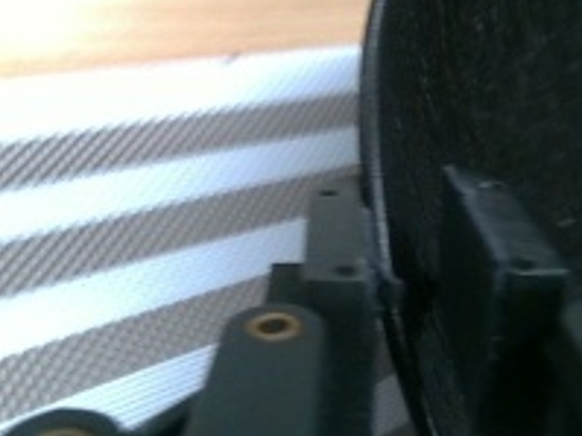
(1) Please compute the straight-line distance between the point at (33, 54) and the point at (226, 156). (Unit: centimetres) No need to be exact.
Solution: 6 cm
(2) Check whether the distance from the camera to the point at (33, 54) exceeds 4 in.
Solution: yes
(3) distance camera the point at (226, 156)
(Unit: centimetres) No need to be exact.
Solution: 16 cm
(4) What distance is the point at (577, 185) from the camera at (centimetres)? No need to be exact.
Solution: 20 cm
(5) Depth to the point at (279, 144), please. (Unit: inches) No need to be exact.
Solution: 7 in
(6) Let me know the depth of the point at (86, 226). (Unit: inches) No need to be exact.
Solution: 6 in
